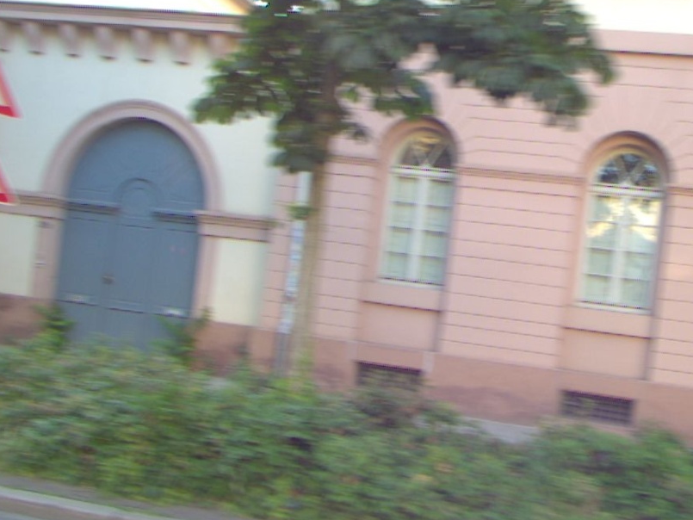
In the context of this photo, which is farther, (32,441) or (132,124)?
(132,124)

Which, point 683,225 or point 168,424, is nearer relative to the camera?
point 168,424

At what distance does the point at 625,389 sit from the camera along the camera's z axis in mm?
11206

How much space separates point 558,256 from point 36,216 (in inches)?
347

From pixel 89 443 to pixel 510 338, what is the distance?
6782mm

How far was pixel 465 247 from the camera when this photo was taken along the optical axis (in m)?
12.3

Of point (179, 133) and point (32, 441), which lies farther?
point (179, 133)

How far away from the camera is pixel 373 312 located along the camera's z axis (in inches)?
511

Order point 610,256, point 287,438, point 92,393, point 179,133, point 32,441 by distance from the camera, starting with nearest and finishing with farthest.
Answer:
point 287,438, point 32,441, point 92,393, point 610,256, point 179,133

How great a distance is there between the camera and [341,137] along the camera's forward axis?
744cm

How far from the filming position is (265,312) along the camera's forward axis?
527 inches

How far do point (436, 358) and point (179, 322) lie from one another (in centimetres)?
461

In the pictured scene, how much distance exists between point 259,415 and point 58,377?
8.46 ft

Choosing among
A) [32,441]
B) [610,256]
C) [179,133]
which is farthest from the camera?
[179,133]

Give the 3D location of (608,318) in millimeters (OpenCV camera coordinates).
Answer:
(3708, 777, 11630)

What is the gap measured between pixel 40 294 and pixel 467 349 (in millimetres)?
7497

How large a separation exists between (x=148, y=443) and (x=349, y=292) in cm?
656

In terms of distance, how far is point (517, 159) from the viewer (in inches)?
479

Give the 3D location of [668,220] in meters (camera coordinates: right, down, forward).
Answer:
(4.55, -0.56, 11.57)

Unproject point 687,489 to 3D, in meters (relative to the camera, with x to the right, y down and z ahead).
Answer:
(2.60, 1.68, 6.07)

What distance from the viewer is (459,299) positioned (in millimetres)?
12265

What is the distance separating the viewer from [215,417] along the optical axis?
22.1 feet

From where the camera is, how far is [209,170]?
14.4 metres
